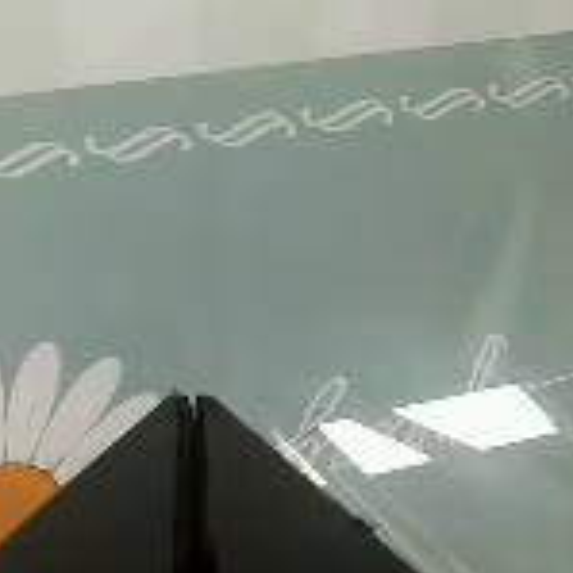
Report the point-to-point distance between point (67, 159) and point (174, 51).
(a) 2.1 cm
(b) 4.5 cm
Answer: b
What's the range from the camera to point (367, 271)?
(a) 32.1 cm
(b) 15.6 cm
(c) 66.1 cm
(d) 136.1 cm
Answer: a
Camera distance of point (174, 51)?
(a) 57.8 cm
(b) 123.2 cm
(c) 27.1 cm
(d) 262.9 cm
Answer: c
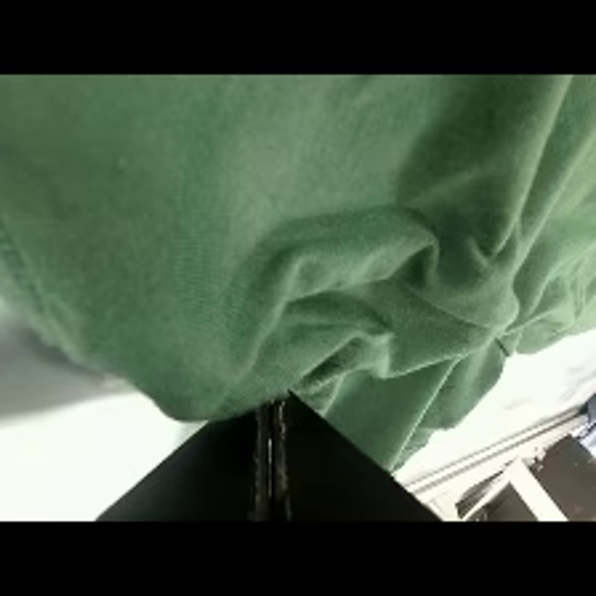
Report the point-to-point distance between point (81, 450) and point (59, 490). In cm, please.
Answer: 1.5 cm.
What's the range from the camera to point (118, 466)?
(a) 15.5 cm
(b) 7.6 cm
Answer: a
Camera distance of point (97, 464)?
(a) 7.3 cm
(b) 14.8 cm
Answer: b
